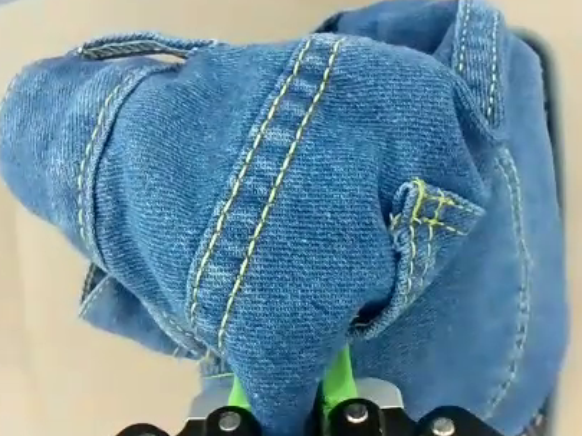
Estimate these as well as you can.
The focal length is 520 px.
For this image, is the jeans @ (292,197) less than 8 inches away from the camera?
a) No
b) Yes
b
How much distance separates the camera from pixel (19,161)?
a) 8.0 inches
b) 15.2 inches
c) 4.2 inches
c
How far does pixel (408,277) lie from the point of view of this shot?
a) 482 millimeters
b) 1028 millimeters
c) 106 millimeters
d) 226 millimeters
c
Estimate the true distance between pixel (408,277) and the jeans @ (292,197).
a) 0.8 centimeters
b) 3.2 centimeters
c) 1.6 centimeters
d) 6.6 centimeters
b
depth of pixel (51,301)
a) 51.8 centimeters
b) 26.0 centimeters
a
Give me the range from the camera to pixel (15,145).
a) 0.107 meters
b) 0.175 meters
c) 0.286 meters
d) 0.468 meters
a
